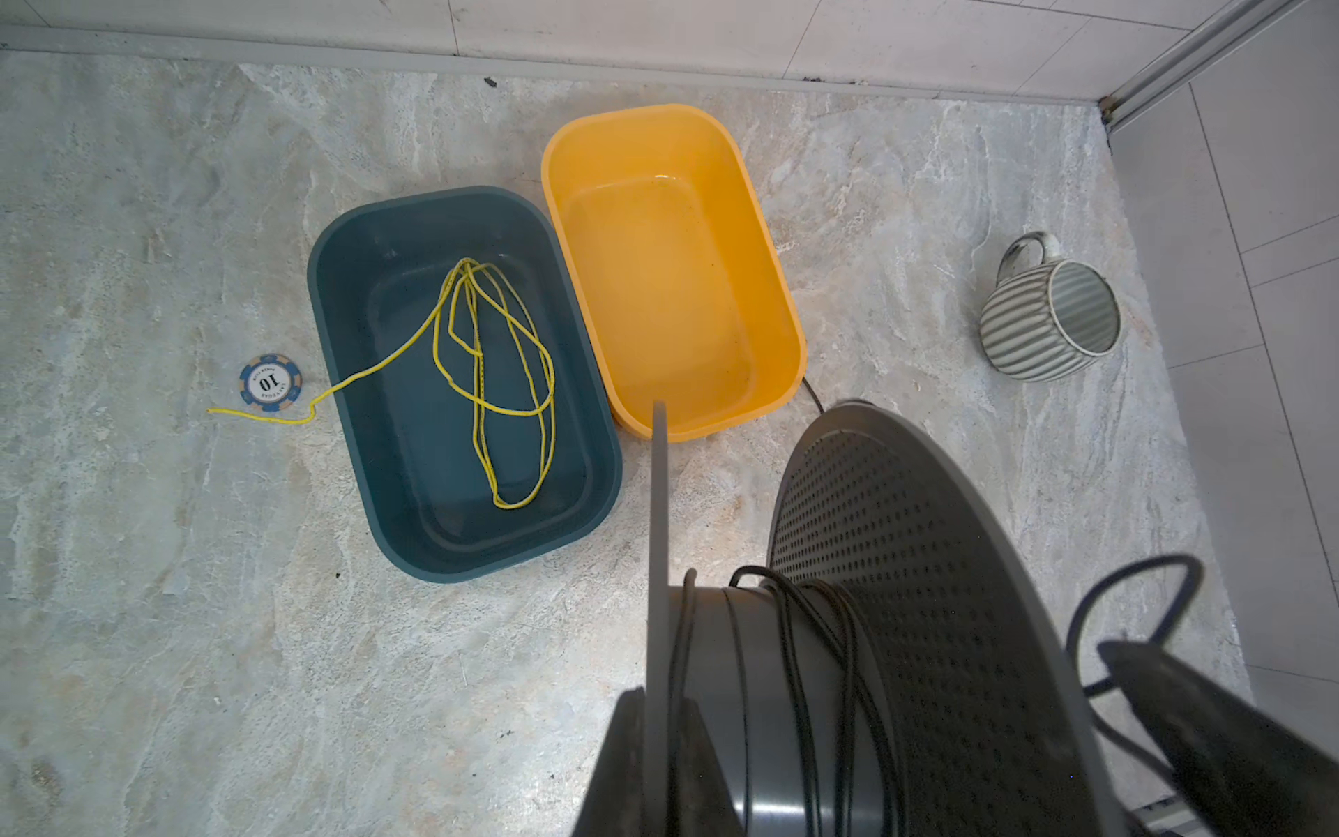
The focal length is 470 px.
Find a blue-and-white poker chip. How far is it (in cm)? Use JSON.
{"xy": [272, 379], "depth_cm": 34.5}
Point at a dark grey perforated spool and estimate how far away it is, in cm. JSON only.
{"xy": [886, 524], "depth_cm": 12.2}
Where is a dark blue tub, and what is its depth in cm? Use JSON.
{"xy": [388, 251], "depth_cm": 34.7}
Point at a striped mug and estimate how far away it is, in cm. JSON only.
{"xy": [1048, 298], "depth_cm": 40.9}
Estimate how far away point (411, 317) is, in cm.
36.8
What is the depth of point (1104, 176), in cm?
55.6
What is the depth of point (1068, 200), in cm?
53.9
